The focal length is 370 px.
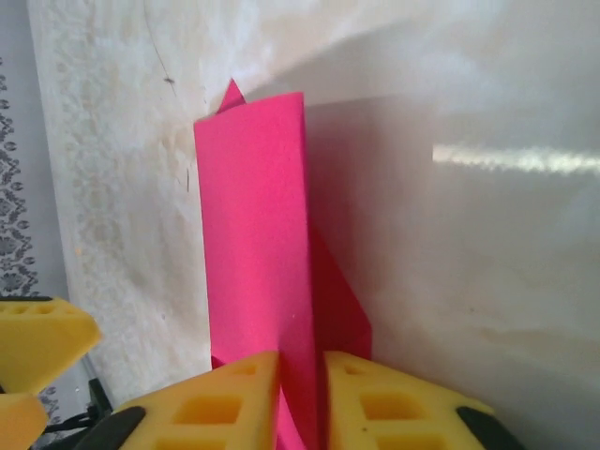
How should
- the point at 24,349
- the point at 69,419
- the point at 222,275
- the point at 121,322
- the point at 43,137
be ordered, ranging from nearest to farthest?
the point at 222,275 < the point at 24,349 < the point at 121,322 < the point at 69,419 < the point at 43,137

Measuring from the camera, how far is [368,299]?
0.087 meters

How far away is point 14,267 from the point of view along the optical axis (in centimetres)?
54.9

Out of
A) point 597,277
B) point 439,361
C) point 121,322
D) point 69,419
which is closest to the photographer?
point 597,277

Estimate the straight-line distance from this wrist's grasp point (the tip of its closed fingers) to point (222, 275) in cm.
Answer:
4.8

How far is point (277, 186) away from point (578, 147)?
0.190ft

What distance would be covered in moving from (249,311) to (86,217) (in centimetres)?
30.3

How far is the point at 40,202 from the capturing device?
0.541 meters

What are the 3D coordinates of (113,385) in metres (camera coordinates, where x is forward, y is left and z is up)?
(0.352, 0.180, -0.151)

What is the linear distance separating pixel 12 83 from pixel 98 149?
35.4cm

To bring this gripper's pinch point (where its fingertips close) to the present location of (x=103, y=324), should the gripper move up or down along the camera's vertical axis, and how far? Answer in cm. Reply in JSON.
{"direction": "down", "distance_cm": 5.7}

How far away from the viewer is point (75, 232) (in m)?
0.412

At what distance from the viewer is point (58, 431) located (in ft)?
1.196

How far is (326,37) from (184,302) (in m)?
0.138

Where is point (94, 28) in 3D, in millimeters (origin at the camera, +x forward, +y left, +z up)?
(239, 135, 131)

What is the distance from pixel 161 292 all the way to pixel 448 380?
0.169 meters

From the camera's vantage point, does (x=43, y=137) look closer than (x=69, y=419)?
No

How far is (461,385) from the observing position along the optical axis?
72 mm

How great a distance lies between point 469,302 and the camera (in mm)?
68

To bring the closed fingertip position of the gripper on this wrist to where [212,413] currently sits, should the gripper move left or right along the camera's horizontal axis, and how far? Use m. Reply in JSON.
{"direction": "left", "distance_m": 0.018}

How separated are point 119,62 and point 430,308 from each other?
0.709ft

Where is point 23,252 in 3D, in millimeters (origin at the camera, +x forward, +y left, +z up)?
(550, 417, -36)

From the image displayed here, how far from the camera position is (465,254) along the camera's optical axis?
0.068 metres

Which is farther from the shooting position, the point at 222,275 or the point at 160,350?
the point at 160,350

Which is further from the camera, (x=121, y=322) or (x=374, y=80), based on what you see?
(x=121, y=322)

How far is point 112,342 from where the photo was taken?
33.3cm

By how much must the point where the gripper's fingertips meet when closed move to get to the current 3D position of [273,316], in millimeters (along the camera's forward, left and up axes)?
(5, 8, 12)
